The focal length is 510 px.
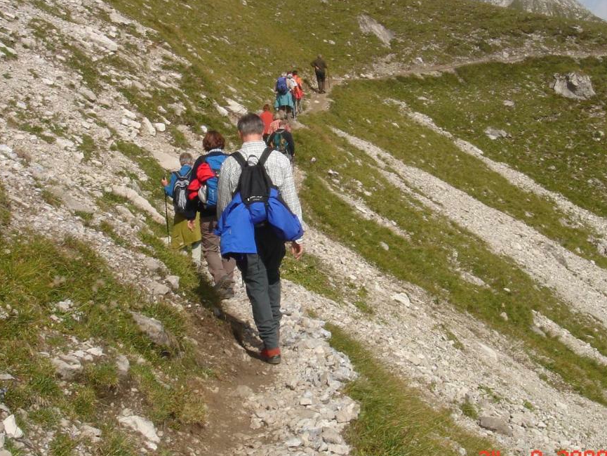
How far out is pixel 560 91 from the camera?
45011 millimetres

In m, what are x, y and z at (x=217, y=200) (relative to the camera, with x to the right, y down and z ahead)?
(-1.38, -0.45, 8.14)

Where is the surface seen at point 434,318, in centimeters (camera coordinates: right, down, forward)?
(444, 308, 1804)

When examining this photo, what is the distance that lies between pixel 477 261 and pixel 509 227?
6.79m

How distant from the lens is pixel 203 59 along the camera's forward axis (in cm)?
2809

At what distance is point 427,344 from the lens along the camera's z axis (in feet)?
51.7

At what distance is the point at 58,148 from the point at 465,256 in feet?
56.8

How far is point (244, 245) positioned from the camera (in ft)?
25.4

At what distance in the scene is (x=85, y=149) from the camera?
46.0 ft

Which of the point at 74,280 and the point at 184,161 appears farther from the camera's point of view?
the point at 184,161

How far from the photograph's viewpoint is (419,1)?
184 feet

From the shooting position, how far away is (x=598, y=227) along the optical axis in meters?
33.2

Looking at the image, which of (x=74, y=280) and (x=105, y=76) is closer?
(x=74, y=280)

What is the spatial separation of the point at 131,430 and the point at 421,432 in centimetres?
425

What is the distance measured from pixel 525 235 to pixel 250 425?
81.6ft

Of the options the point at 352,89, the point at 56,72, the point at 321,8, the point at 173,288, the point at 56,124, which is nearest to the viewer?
the point at 173,288

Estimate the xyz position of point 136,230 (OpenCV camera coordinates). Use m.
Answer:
(-3.66, 0.04, 10.99)

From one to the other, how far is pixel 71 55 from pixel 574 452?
20.8 m

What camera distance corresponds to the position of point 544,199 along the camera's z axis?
3457 centimetres

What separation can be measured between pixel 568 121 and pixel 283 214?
137ft

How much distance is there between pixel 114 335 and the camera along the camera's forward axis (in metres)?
7.50

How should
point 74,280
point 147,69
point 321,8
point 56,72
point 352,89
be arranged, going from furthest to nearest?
point 321,8 → point 352,89 → point 147,69 → point 56,72 → point 74,280

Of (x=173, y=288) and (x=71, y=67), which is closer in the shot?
(x=173, y=288)
